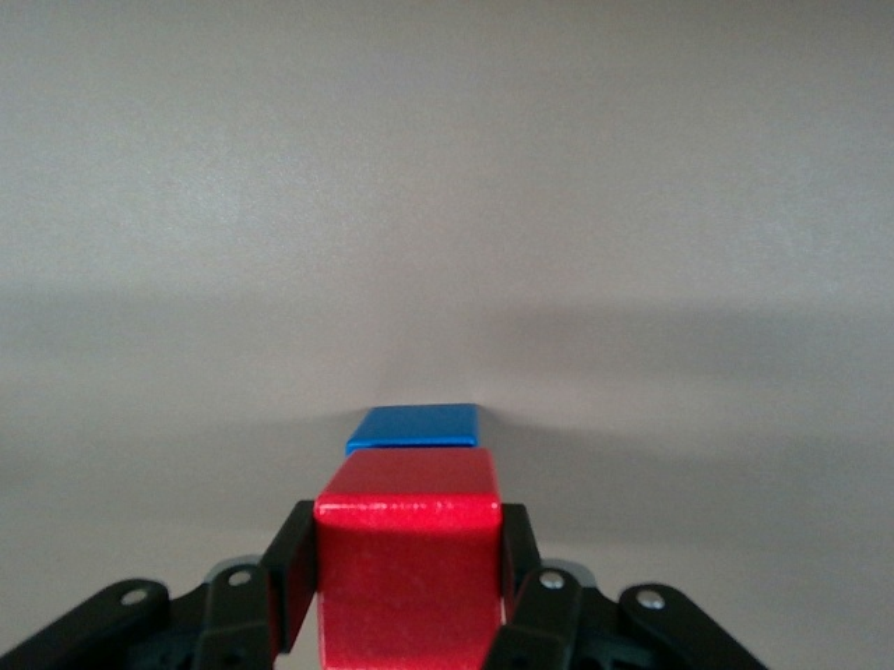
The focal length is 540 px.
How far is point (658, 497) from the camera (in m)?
0.243
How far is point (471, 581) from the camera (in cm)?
14.1
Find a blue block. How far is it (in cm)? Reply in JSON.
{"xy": [393, 426], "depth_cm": 21.5}
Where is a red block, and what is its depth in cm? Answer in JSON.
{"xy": [408, 517], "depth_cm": 14.1}
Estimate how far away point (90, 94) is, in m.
0.233
